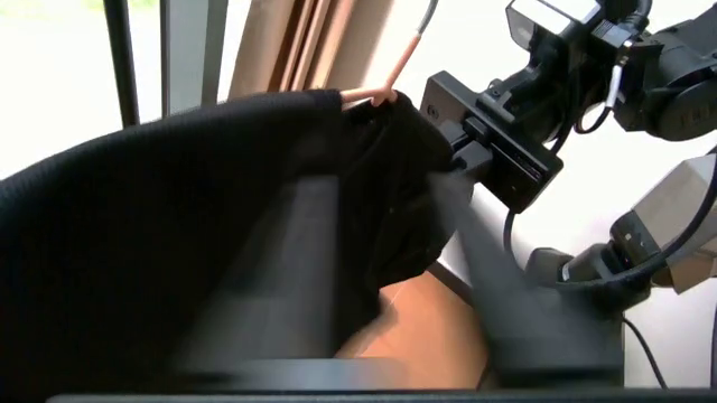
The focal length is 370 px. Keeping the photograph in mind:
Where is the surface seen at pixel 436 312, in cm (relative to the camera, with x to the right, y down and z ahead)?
(33.9, 46.9, 154.0)

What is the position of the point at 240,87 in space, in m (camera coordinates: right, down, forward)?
(-0.331, -0.328, 1.031)

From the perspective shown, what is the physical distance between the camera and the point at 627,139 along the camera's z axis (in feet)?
3.192

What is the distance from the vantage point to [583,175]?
42.78 inches

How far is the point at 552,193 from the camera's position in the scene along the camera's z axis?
1157 millimetres

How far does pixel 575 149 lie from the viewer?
1059 millimetres

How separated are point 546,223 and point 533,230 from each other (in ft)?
0.175

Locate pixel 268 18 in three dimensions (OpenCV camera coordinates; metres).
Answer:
(-0.220, -0.459, 0.897)

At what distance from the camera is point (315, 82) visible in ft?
3.616

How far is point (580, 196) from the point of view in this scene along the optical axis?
1.121m

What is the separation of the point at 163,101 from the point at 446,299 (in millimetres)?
1317

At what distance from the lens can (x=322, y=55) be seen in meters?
1.054

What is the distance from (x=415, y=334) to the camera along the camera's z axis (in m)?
1.441

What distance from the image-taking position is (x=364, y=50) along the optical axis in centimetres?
114.5
